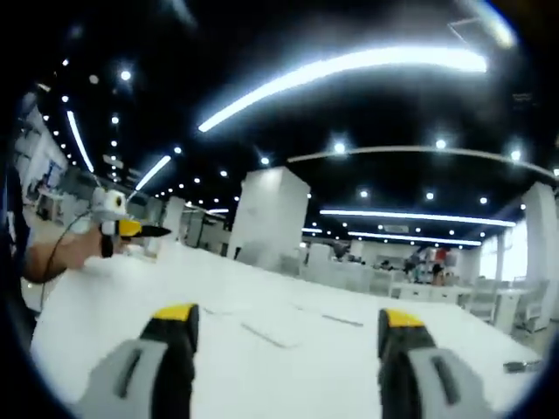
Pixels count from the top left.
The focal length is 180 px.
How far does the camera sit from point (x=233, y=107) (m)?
2.037 m
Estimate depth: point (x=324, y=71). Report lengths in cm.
137.1 cm
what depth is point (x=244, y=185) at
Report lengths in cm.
411.0 cm
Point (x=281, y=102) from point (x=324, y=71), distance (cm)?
102.3 cm
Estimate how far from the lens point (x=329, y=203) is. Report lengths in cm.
536.2 cm
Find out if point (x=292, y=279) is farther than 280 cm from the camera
No
